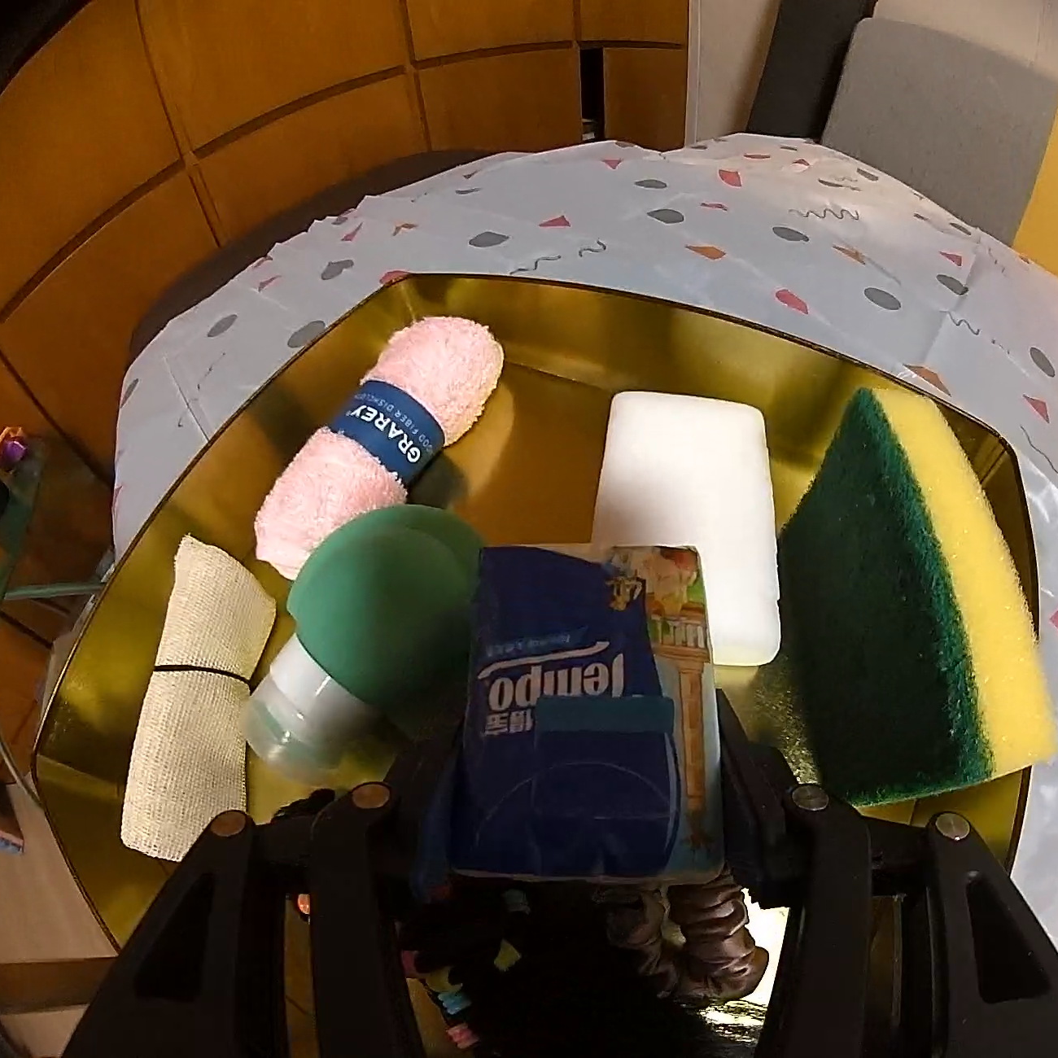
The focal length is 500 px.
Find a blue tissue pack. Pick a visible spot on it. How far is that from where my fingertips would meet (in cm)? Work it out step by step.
Where the fingertips would meet: at (591, 706), depth ≈ 12.9 cm
Blue tissue pack: at (589, 744), depth ≈ 8.7 cm
Ahead = object depth - fingertip depth = 8.7 - 12.9 = -4.2 cm
Right of the fingertips ≈ -0.1 cm
Down from the fingertips ≈ -0.5 cm
Distance = √(ahead² + right² + down²) = √((-4.2)² + (-0.1)² + (-0.5)²) = 4.2 cm
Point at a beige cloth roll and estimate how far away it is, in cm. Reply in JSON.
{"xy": [186, 754], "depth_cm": 10.8}
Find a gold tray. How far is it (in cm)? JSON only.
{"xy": [521, 475], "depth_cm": 18.8}
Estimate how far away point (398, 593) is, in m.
0.130
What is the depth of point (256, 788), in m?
0.132
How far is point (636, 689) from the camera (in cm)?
9.3
